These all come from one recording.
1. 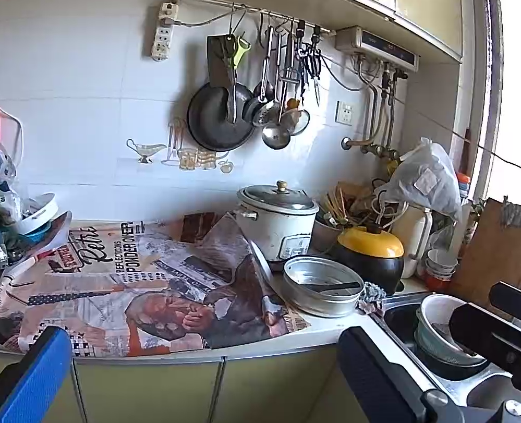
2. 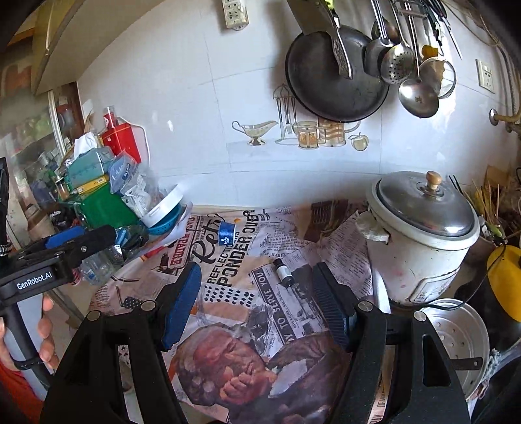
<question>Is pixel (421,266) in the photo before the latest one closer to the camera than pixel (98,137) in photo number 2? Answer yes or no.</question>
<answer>No</answer>
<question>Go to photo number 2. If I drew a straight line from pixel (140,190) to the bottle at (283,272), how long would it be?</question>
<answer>0.543m</answer>
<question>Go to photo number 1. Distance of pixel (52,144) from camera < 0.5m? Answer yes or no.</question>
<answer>No</answer>
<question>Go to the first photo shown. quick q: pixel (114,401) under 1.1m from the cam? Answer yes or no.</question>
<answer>Yes</answer>
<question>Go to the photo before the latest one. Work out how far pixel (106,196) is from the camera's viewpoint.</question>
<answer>0.967m</answer>
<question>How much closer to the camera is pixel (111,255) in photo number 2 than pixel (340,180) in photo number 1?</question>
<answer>0.781m</answer>
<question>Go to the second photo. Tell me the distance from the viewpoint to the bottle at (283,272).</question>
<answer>0.429m</answer>
